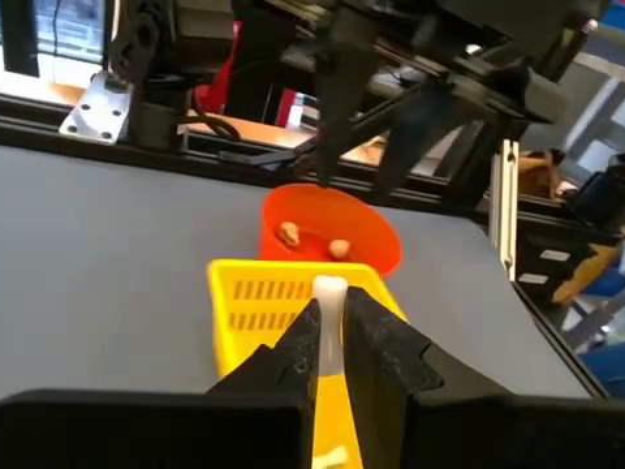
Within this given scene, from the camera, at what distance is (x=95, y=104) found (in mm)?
423

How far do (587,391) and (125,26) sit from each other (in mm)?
483

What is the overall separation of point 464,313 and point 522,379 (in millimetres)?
68

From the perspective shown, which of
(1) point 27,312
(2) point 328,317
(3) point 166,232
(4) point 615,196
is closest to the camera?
(2) point 328,317

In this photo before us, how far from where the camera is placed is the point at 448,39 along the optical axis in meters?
0.217

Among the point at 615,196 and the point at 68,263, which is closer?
the point at 68,263

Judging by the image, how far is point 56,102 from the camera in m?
0.413

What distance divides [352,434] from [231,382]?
0.207 metres

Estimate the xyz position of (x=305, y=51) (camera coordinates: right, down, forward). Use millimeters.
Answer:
(-14, -309, 716)

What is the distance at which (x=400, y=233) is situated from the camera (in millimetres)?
452

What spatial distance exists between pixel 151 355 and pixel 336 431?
116 mm

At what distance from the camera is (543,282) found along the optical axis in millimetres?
628

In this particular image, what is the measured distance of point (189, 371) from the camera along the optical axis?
0.241 metres

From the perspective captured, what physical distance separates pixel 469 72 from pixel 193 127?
1.094 feet

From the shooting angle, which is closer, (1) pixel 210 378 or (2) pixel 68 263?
(1) pixel 210 378

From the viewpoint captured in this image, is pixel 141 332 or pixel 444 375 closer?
pixel 444 375

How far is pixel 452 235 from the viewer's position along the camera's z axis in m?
0.486

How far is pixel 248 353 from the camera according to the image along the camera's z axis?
10.38 inches

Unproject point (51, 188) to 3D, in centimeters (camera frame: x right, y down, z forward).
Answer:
(-21.4, -3.8, 32.8)

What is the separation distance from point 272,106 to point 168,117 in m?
0.423

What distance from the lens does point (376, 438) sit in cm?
7.1

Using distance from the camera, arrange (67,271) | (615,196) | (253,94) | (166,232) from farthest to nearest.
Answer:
(253,94)
(615,196)
(166,232)
(67,271)

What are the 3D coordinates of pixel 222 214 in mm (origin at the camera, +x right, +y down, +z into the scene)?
(-83, -18, 378)
